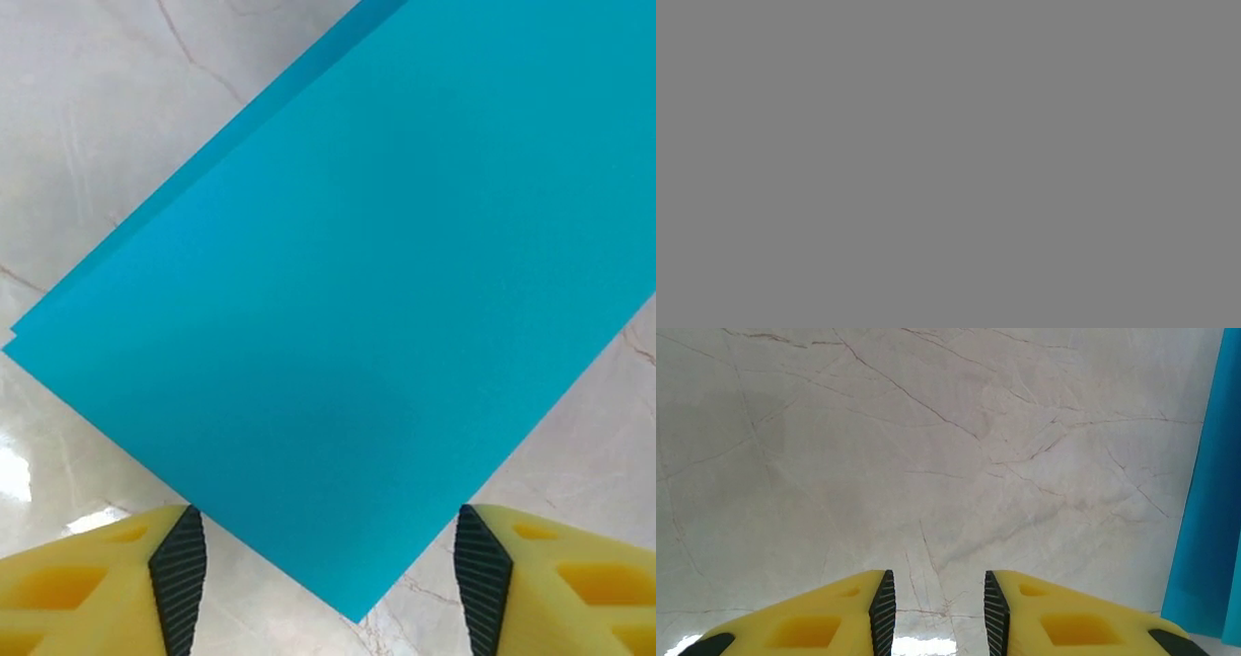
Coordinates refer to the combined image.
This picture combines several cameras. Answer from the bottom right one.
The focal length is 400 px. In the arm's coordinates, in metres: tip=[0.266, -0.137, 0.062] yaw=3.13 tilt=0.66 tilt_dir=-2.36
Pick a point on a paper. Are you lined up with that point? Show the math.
Paper: pixel (1226, 499)
Where the gripper would land if it went straight down: (871, 544)
Gap right in the picture ≈ 0.209 m
Gap up in the picture ≈ -0.002 m
Picture right, in the arm's axes = (cos(yaw), sin(yaw)) = (cos(3.13), sin(3.13)) = (-1.000, 0.012)
Picture up, in the arm's axes = (-sin(yaw), cos(yaw)) = (-0.012, -1.000)
Move = gap right * picture right + gap up * picture up = 0.209 * (-1.000, 0.012) + (-0.002) * (-0.012, -1.000) = (-0.209, 0.005) m
New position = tip + move = (0.266, -0.137) + (-0.209, 0.005) = (0.057, -0.132) m
Distance to move = sqrt((-0.209)^2 + 0.005^2) = 0.209 m
Lined up (within 0.02 m)? 0.209 >= 0.02, so no
